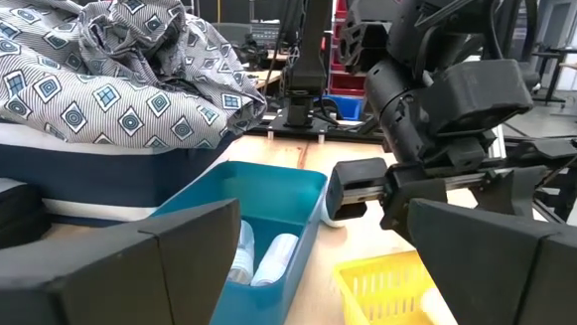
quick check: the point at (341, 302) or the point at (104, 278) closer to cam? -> point at (104, 278)
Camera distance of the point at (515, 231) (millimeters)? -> 66
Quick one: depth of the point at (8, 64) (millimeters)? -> 246
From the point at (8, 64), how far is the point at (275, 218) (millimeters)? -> 278
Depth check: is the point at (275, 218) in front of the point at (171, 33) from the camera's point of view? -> no
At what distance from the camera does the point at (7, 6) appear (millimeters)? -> 283
